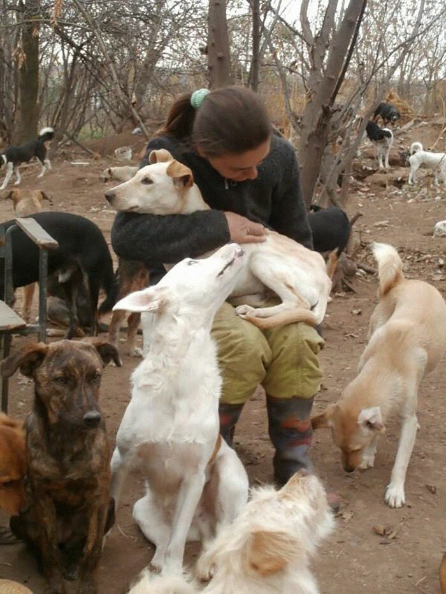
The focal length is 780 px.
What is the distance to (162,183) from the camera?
11.5ft

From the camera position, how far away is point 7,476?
2.82 m

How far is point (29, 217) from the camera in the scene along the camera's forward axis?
16.8 ft

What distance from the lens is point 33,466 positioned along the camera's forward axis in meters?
2.66

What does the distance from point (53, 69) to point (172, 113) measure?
14.8 m

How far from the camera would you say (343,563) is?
10.2 feet

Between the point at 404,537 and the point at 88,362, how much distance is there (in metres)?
1.65

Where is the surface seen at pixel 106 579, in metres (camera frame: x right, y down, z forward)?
(-0.43, 1.04, 2.88)

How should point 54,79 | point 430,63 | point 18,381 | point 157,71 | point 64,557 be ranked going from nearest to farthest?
1. point 64,557
2. point 18,381
3. point 157,71
4. point 430,63
5. point 54,79

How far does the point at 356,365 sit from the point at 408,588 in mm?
2635

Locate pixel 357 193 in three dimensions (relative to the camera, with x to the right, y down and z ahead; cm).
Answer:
(225, -173, 1306)

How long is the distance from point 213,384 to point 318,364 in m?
0.66

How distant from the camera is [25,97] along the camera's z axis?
16031mm

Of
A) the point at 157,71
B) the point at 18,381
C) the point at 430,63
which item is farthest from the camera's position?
the point at 430,63

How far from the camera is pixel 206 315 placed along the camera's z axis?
2910 millimetres

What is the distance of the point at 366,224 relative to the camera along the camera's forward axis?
10.7 metres

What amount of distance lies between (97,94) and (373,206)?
7163mm

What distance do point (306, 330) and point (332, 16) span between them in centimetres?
280

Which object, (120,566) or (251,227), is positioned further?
(251,227)

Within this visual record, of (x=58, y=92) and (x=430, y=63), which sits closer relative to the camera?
(x=430, y=63)

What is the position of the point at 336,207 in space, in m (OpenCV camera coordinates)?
(0.98, -0.77, 6.73)

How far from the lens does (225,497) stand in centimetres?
301
